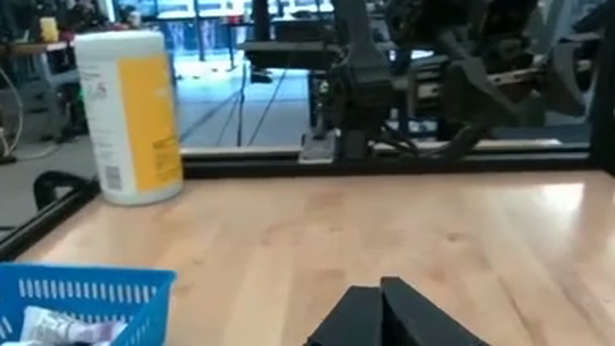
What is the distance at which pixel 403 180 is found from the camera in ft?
2.363

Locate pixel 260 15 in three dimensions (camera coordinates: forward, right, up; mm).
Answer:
(1280, -112, 382)

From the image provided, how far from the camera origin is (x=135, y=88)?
0.637m

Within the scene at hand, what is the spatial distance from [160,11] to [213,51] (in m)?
0.594

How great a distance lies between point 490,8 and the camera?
45.0cm

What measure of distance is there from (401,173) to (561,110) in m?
0.328

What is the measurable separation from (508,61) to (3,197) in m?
3.614

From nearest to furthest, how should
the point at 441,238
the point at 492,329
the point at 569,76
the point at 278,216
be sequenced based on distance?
the point at 492,329, the point at 569,76, the point at 441,238, the point at 278,216

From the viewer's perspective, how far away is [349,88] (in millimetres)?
711

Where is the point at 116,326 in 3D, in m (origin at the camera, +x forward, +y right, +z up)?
(0.373, -0.139, -0.112)

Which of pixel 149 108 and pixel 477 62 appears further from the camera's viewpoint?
pixel 149 108

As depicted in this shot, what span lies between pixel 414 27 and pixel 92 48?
373 millimetres

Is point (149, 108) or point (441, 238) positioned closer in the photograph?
point (441, 238)

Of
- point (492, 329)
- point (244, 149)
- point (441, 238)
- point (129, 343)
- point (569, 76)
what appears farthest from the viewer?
point (244, 149)

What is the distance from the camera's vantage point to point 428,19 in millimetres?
563

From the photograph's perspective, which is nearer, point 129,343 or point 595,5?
point 129,343

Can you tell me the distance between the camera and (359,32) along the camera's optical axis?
0.708 meters

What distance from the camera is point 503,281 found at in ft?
1.458

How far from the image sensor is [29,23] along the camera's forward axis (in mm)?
4175

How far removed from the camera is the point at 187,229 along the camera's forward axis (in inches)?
23.59

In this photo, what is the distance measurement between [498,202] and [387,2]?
0.273 meters

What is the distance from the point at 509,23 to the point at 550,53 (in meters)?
0.046

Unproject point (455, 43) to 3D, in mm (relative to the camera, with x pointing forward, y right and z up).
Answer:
(506, 146, 126)
